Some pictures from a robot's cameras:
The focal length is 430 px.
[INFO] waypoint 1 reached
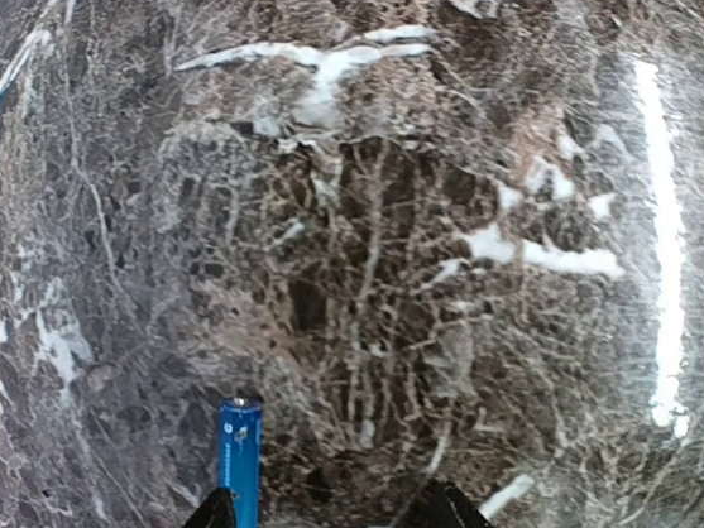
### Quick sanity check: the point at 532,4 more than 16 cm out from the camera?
nope

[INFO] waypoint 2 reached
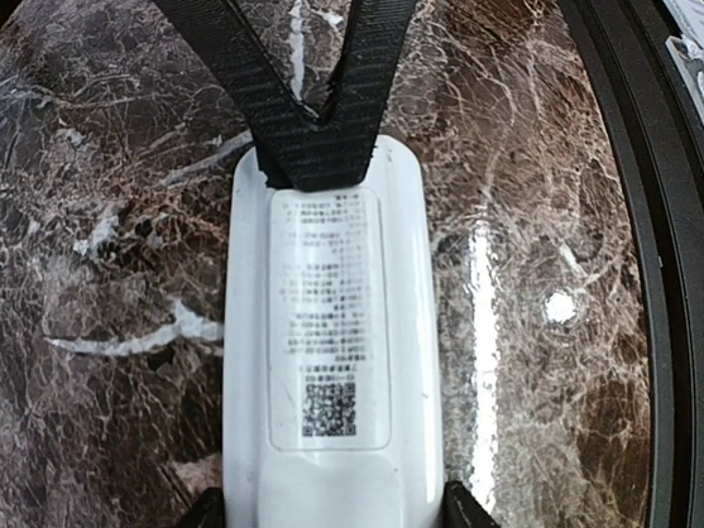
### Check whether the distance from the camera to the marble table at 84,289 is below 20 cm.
yep

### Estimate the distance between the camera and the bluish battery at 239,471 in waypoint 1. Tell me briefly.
Roughly 9.9 cm.

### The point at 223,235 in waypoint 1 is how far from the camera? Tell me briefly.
The point at 223,235 in waypoint 1 sits about 10.6 cm away.

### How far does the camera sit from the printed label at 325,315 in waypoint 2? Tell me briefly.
Somewhere near 8.7 cm.

